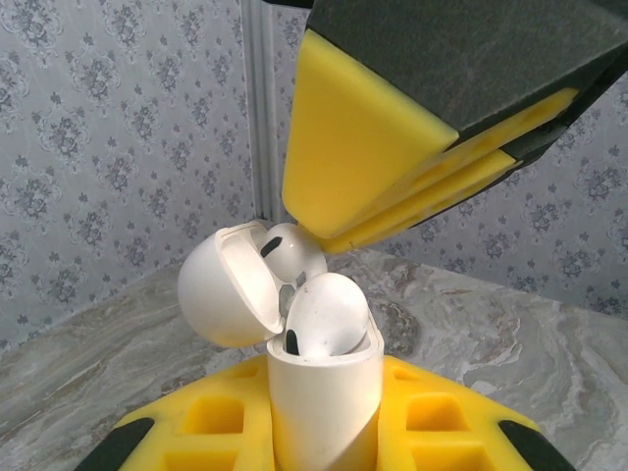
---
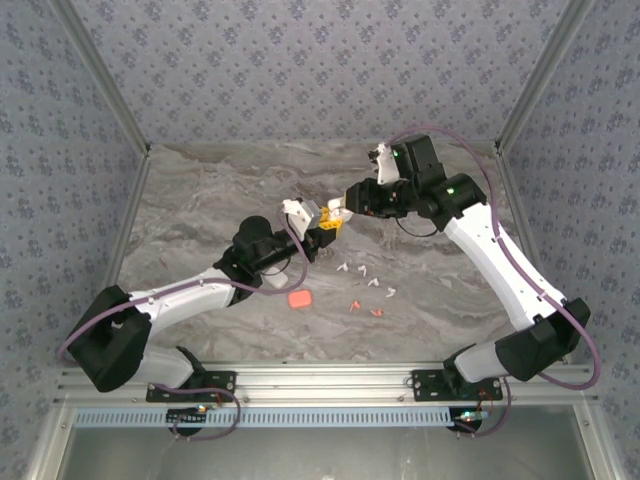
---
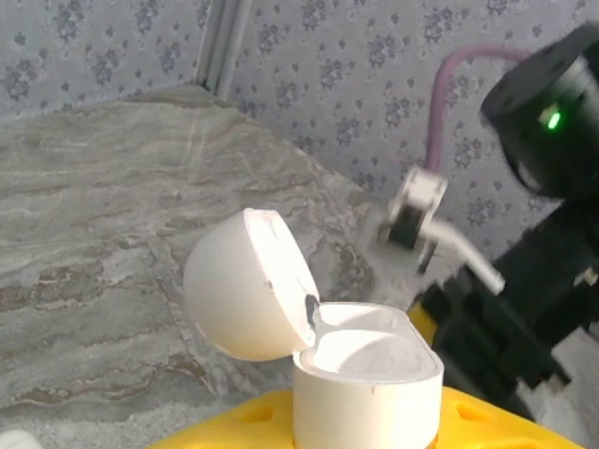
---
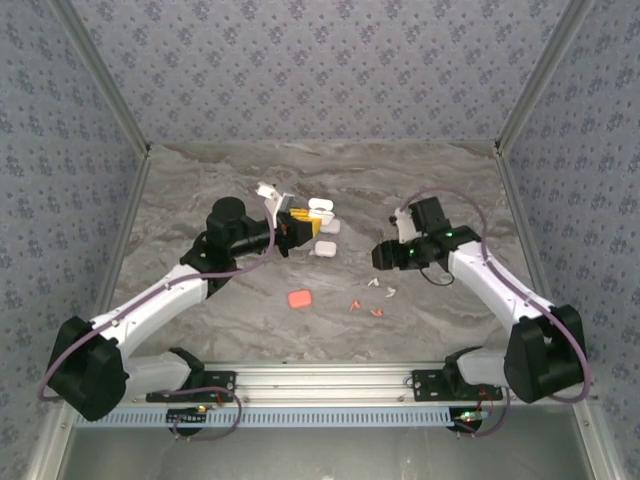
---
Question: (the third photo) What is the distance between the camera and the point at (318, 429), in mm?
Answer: 67 millimetres

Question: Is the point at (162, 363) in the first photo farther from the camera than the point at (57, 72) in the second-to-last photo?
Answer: Nope

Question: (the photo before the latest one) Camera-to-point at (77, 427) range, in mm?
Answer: 354 millimetres

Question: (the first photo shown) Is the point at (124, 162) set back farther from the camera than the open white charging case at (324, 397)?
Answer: Yep

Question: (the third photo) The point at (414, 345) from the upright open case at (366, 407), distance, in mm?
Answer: 14 millimetres

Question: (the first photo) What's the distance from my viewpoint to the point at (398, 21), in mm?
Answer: 67 millimetres

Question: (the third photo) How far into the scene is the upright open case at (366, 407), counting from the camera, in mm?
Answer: 64 millimetres

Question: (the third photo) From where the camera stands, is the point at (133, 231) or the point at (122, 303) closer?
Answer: The point at (122, 303)

